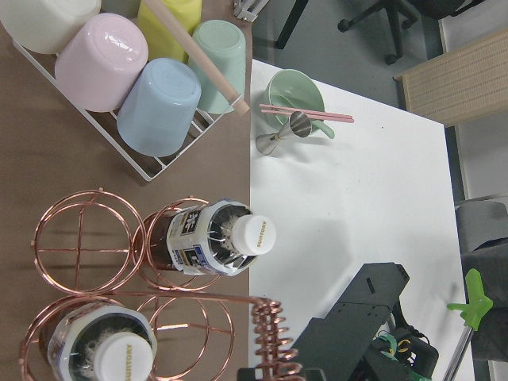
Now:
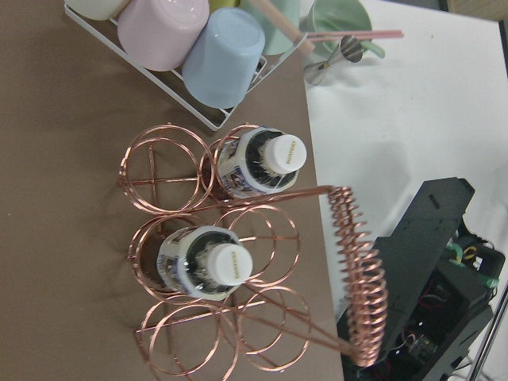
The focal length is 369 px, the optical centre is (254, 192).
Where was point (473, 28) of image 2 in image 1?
[421, 127]
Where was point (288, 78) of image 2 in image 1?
[234, 142]
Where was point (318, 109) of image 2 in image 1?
[266, 177]
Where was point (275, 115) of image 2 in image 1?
[215, 175]
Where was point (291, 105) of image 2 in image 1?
[233, 168]
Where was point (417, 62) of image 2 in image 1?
[366, 149]
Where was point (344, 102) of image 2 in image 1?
[292, 175]
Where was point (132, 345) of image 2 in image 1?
out of view
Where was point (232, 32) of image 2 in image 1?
[167, 82]
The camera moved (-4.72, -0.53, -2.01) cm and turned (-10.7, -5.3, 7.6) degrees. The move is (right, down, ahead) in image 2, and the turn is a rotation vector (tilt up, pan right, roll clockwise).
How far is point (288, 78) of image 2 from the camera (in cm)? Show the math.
Match in image 1: (234, 142)
Lens distortion: small
With the camera's turn undone = (234, 142) rotated by (10.7, 5.3, -7.6) degrees = (257, 70)
Shift in x = 257 − 288 = -31 px
Pixels from centre = 257 − 254 = 3 px
Depth = (focal length × move right − pixels from centre × move ahead) ÷ shift = (369 × (-4.72) − 3 × (-2.01)) ÷ (-31) = (-1741.68 − (-6.03)) ÷ (-31) = -1735.65 ÷ (-31) = 56.0 cm
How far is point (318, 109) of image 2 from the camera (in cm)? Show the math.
Match in image 1: (266, 177)
Lens distortion: small
With the camera's turn undone = (266, 177) rotated by (10.7, 5.3, -7.6) degrees = (294, 103)
Shift in x = 294 − 318 = -24 px
Pixels from centre = 294 − 254 = 40 px
Depth = (focal length × move right − pixels from centre × move ahead) ÷ shift = (369 × (-4.72) − 40 × (-2.01)) ÷ (-24) = (-1741.68 − (-80.4)) ÷ (-24) = -1661.28 ÷ (-24) = 69.2 cm
